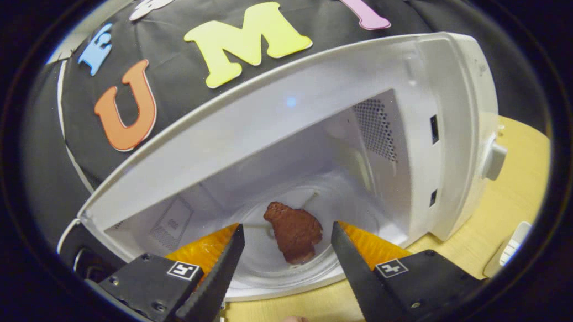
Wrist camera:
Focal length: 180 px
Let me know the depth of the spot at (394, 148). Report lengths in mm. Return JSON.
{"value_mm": 120}

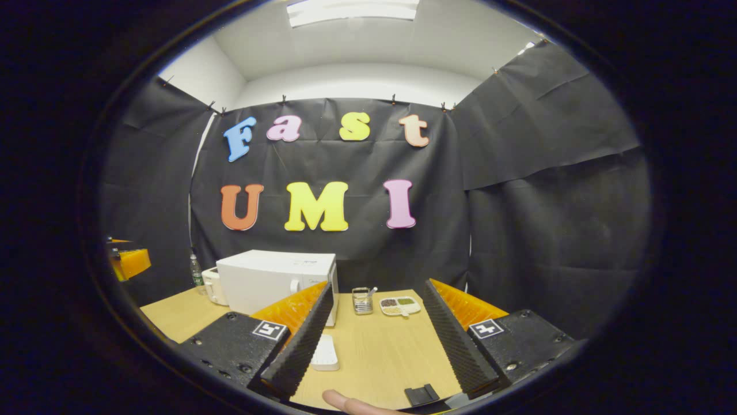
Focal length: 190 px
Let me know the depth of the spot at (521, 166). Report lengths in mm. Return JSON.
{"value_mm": 618}

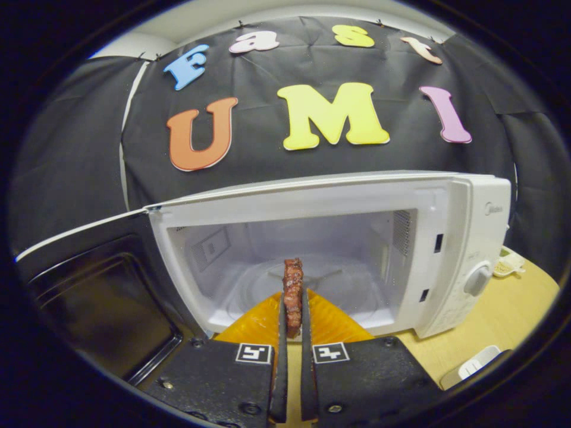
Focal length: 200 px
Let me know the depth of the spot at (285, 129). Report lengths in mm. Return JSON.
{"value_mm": 554}

